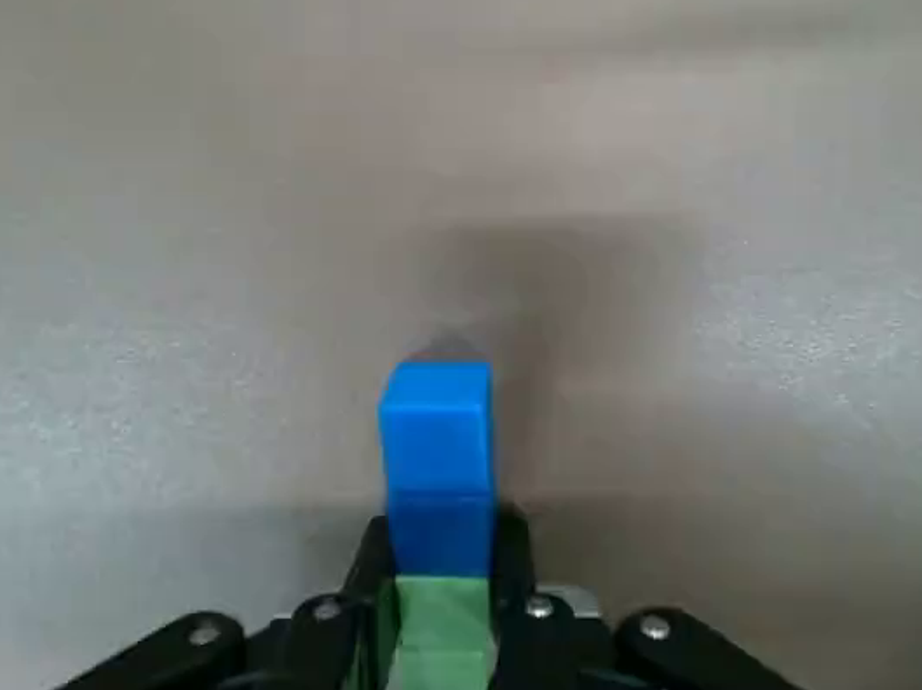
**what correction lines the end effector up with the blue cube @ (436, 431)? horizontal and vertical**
Move 1 millimetre to the left and 36 millimetres up.

